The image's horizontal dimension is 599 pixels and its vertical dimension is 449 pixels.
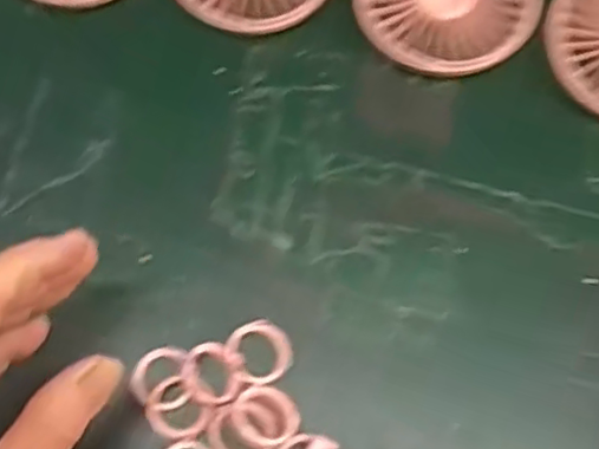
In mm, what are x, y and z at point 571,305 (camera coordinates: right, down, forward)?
(125, 38, 359)

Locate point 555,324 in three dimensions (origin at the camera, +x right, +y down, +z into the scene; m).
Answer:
(0.117, 0.046, 0.355)

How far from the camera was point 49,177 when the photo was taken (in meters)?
0.363

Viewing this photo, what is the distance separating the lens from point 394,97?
1.278ft

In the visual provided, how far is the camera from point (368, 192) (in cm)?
37.4

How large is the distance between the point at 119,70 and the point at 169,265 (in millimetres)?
108

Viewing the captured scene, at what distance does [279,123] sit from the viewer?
0.383 meters

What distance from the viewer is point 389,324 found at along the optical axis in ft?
1.166

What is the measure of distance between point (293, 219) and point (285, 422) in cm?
9.8

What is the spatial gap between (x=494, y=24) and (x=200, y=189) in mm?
170

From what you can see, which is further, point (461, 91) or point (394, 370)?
point (461, 91)

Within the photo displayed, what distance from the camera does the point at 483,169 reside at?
0.379m

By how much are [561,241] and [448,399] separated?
0.307 feet

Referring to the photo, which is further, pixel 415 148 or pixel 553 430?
pixel 415 148

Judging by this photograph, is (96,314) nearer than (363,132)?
Yes

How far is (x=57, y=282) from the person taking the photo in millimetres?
280

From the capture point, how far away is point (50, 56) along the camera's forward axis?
0.379 meters

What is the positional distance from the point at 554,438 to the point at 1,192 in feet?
0.926

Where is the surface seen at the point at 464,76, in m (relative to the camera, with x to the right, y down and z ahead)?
(0.082, -0.074, 0.388)

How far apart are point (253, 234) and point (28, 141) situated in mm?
122

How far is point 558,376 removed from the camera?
0.347m
